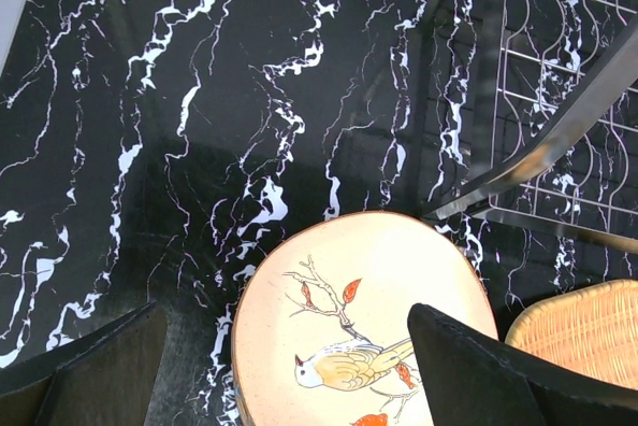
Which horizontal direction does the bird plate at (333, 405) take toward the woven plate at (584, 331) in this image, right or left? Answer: right
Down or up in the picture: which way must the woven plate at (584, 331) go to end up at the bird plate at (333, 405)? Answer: down
